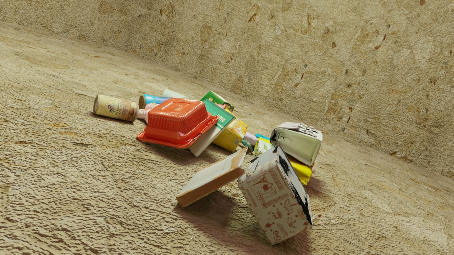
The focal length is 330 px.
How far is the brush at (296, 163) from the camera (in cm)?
112.8
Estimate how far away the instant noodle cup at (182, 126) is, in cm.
85.4
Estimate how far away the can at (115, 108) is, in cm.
93.0
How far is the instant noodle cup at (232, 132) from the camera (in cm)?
102.6
